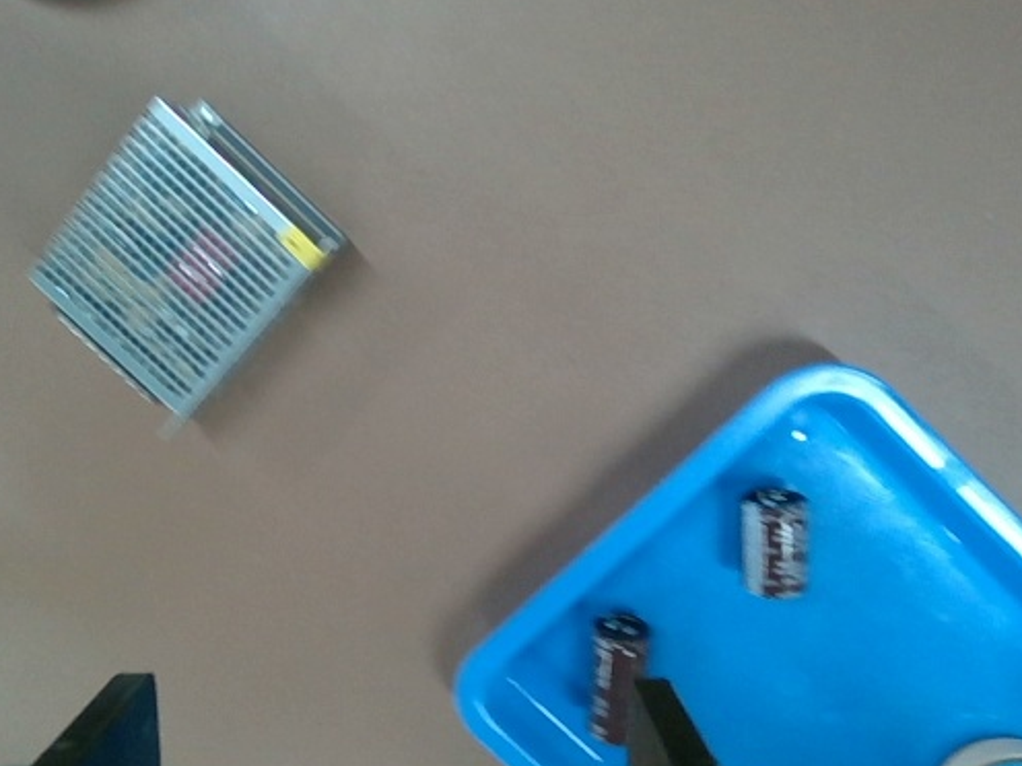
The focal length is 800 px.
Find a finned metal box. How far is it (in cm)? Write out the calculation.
Position in the image: (182, 254)
Edge pixels: (93, 349), (262, 157)
Span in the image = √((262 − 93)² + (349 − 157)²) = 256 px
True span ≈ 12.4 cm
Depth = focal length × true span ÷ span in the image = 800 × 12.4 ÷ 256 = 38.8 cm
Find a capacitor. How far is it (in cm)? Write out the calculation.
Position in the image: (775, 542)
Edge pixels: (774, 489), (774, 598)
Span in the image = 598 − 489 = 109 px
True span ≈ 5.1 cm
Depth = focal length × true span ÷ span in the image = 800 × 5.1 ÷ 109 = 37.4 cm
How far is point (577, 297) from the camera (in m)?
0.385
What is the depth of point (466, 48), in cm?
36.5
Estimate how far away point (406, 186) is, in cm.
38.3
